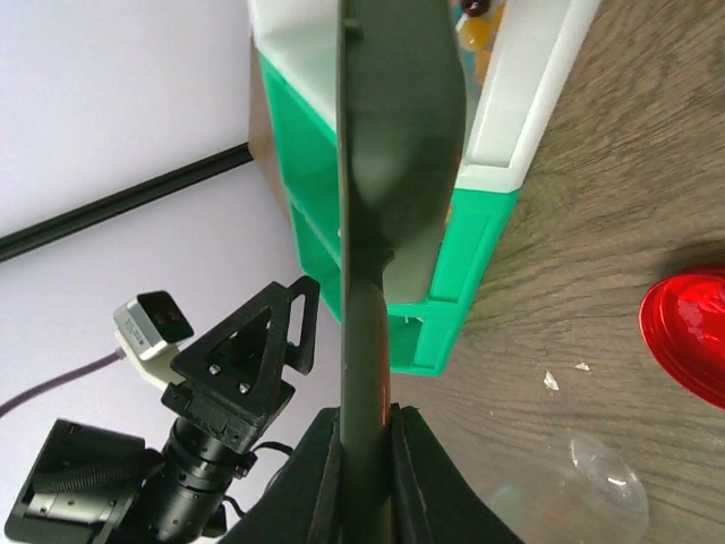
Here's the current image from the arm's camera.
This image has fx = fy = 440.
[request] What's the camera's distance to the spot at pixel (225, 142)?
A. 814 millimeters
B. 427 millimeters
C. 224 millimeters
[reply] A. 814 millimeters
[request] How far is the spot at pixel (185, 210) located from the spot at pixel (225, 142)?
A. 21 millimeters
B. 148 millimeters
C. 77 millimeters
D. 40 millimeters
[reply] B. 148 millimeters
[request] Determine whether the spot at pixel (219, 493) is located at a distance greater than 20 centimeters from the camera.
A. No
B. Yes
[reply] B. Yes
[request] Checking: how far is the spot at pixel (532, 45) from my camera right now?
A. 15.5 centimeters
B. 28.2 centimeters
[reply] A. 15.5 centimeters
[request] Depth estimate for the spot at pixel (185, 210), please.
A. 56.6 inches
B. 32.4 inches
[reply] B. 32.4 inches
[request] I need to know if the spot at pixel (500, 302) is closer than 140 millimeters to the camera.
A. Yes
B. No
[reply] B. No
